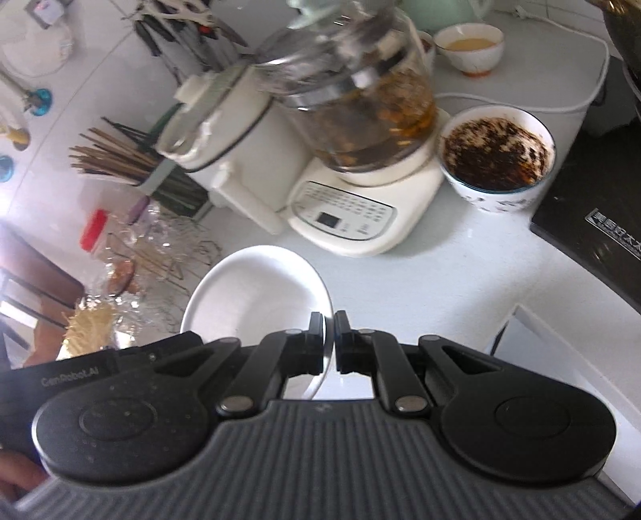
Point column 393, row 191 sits 11.9 inches from the camera.
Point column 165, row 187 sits 18.3 inches from the camera.
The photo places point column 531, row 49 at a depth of 13.5 inches.
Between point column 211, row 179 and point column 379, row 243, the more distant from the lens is point column 211, row 179.
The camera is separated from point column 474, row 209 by 11.3 inches.
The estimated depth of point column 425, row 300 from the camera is 10.6 inches.
